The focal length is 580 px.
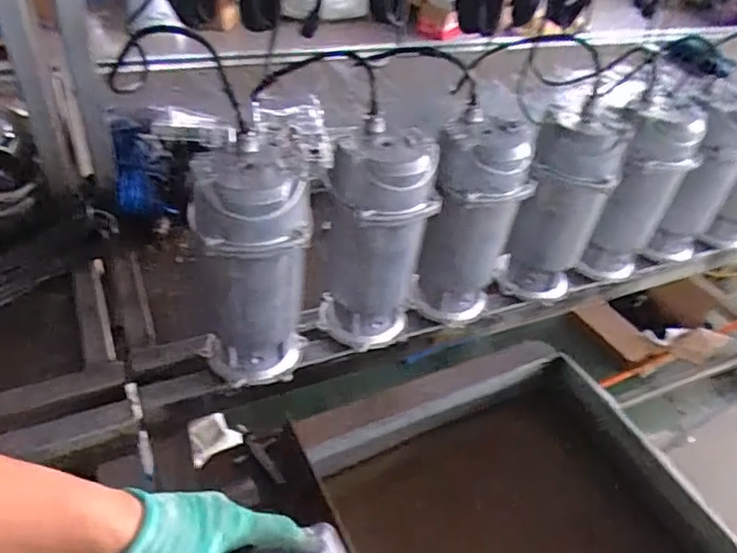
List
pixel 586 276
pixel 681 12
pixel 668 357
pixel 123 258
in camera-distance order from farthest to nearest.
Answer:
pixel 668 357 → pixel 681 12 → pixel 586 276 → pixel 123 258

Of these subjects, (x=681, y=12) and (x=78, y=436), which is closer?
(x=78, y=436)

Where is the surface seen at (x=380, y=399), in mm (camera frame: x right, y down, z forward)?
(16, 166, 776)

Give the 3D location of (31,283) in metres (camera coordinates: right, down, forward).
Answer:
(-0.501, 0.011, 0.857)

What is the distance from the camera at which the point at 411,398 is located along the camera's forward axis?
2.554 feet

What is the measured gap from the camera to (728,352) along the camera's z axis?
1.882 metres

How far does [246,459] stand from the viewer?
2.220ft

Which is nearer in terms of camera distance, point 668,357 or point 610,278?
point 610,278

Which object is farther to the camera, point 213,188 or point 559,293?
point 559,293

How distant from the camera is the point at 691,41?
1061 millimetres

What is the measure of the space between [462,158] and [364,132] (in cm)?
12.4

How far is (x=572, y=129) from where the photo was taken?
0.809 m

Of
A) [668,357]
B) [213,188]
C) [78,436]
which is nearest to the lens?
[213,188]

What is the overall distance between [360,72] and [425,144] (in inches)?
37.36

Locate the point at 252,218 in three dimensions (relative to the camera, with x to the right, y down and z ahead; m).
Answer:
(-0.119, -0.060, 0.593)

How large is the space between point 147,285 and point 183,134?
0.268 m

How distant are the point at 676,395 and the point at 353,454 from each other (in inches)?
60.90

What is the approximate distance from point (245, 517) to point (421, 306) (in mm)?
490

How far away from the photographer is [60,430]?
0.695 m

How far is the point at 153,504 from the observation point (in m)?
0.422

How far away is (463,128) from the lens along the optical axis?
75.9 cm

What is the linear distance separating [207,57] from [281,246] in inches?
41.43

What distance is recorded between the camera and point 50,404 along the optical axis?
74.2 centimetres
